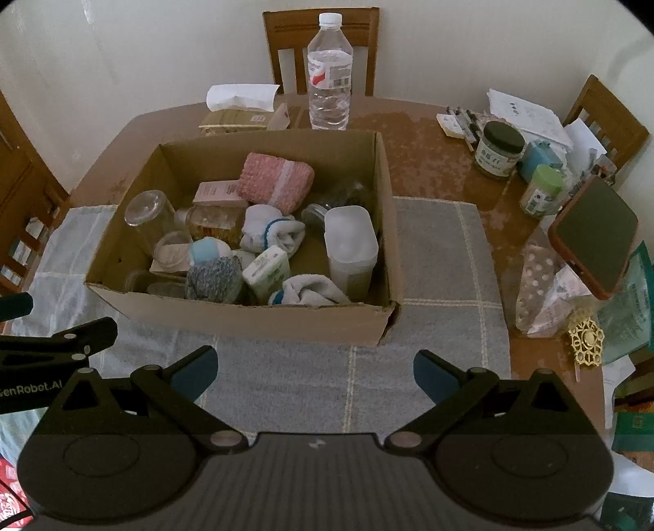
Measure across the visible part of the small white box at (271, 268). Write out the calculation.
Actual span ≈ 4.8 cm
Edges: (251, 290), (286, 253)
Span in pixels = sqrt((286 - 251)^2 + (290 - 253)^2) = 51 px
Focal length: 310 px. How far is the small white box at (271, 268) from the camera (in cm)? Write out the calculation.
Depth = focal length * actual span / span in pixels = 310 * 4.8 / 51 = 29.2 cm
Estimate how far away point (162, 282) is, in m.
0.312
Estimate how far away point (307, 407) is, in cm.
27.5
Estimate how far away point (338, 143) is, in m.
0.328
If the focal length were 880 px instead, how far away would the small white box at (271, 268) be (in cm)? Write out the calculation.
Depth = focal length * actual span / span in pixels = 880 * 4.8 / 51 = 82.8 cm
